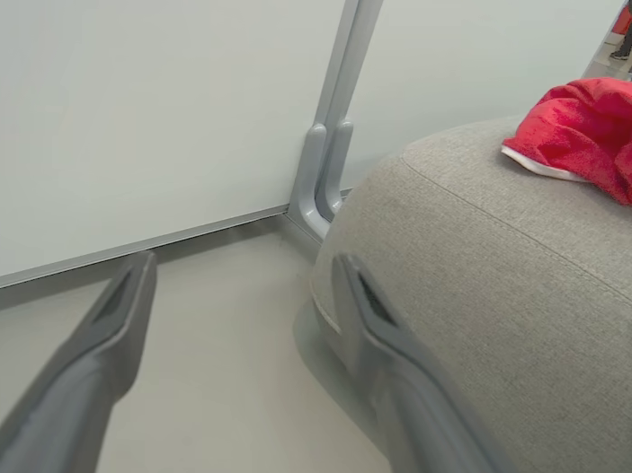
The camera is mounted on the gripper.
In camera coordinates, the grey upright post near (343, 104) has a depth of 76.3 cm.
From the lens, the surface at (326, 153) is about 80.9 cm away.
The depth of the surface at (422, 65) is 84.7 cm.
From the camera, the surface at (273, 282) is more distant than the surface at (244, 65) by 17.6 cm.
